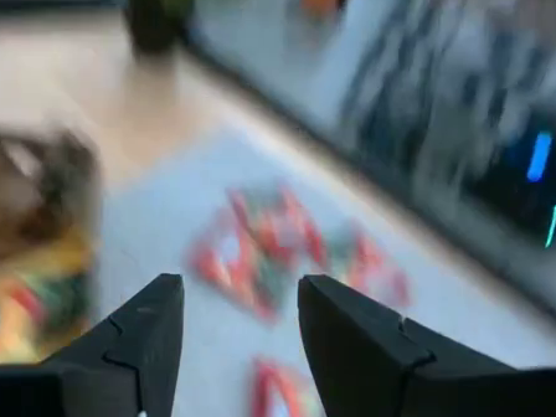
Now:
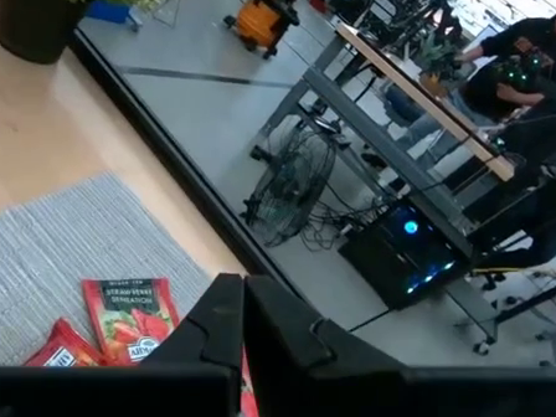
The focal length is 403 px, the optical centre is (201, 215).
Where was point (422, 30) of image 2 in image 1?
out of view
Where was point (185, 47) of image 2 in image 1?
[250, 36]
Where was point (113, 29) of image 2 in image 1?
hidden
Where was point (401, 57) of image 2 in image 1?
out of view
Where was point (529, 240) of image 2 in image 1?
out of view
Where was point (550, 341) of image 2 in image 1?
out of view
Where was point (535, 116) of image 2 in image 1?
out of view
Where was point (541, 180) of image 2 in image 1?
out of view
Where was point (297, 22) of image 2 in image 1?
out of view
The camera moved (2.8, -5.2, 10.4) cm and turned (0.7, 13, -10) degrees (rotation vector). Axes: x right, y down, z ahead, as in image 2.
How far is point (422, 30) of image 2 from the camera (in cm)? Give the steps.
Same point in image 1: out of view, so can't triangulate
Depth by eye ≈ 238.7 cm
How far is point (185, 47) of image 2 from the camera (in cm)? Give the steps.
Same point in image 1: (250, 36)
Lens distortion: small
Without the rotation = (250, 36) rotated by (-0.7, -13, 10) degrees = (188, 47)
Disparity in x = 188 - 185 = 3 px, too small to triangulate
Depth by eye ≈ 291.8 cm
